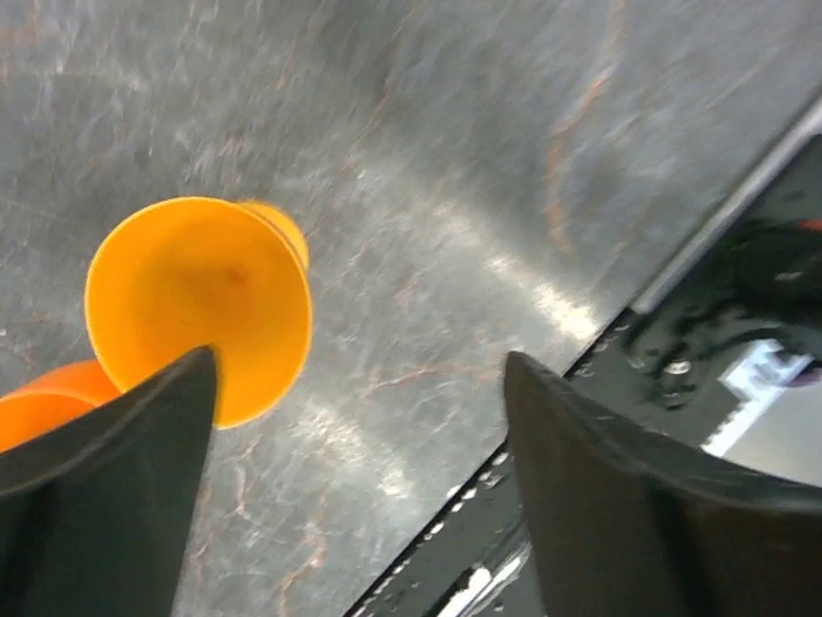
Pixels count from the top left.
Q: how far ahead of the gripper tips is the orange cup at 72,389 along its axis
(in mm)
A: About 30 mm.
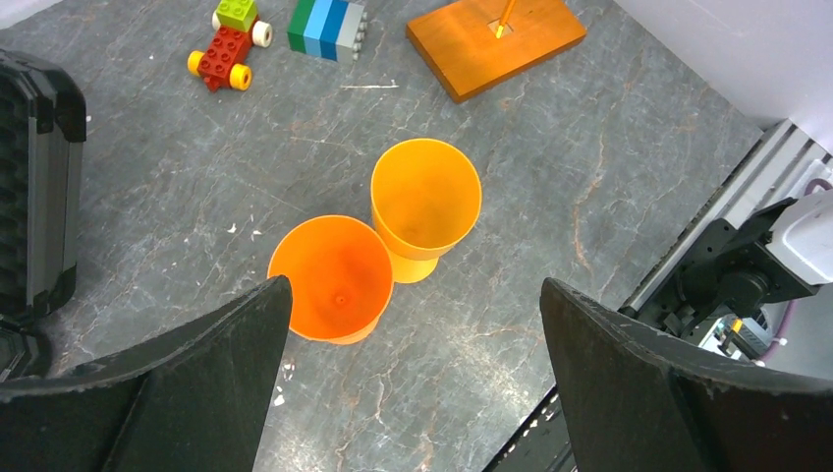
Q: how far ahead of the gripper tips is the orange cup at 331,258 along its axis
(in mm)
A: About 125 mm.
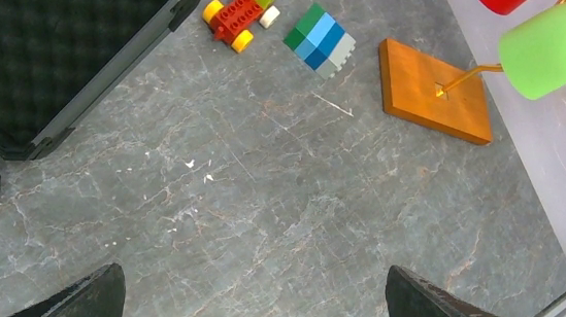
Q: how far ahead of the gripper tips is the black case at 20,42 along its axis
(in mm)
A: About 246 mm.
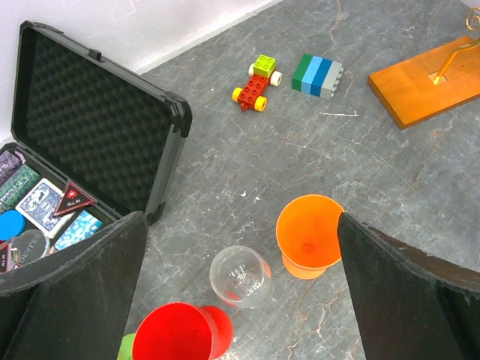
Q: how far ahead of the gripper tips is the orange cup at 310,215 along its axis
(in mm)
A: About 144 mm.
